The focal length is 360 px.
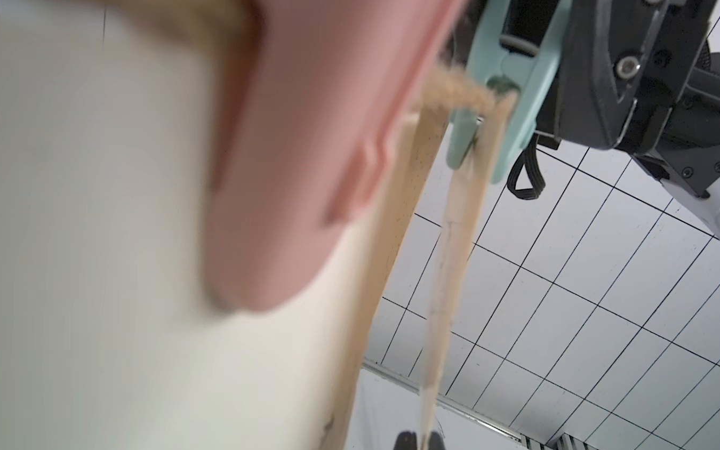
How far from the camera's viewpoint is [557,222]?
1.646ft

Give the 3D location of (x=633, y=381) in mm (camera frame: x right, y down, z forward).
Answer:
(461, 247, 536)

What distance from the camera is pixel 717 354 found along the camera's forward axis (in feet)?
1.584

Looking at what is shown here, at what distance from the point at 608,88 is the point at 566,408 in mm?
660

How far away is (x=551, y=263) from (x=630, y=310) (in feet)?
0.478

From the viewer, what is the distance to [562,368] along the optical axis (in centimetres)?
56.7

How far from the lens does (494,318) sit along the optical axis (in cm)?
57.7

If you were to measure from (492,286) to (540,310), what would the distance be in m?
0.087

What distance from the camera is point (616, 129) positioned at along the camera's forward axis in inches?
4.59

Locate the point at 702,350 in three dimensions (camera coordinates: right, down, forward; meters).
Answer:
(0.540, 0.185, 0.489)

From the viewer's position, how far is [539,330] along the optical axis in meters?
0.560

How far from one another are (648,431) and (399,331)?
469mm

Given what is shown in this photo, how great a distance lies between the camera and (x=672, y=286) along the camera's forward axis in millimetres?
476

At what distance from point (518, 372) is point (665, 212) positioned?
33.4 centimetres

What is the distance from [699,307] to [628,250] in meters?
0.143

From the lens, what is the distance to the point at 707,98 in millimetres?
171

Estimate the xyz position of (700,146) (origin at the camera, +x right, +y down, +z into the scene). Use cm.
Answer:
(19.5, -4.3, 18.3)

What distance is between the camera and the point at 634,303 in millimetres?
500
